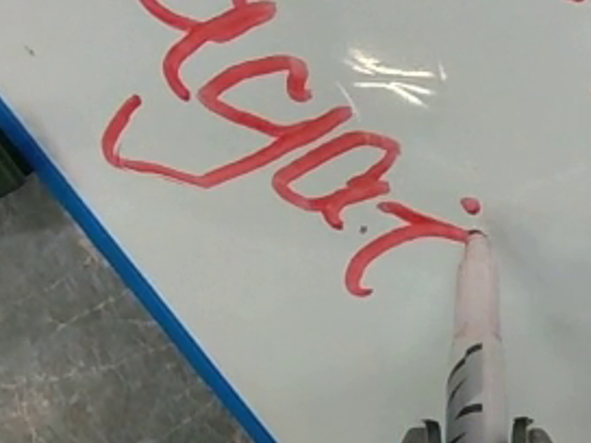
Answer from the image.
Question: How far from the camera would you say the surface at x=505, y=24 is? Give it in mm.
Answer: approx. 172 millimetres

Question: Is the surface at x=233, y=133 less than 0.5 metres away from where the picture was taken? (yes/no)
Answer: yes

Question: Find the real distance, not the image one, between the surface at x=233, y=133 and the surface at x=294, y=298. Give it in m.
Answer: approx. 0.040 metres

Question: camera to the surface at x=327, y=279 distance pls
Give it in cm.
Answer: approx. 21.7 centimetres

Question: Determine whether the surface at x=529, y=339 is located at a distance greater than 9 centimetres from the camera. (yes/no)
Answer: yes

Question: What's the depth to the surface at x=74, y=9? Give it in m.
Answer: approx. 0.217 metres

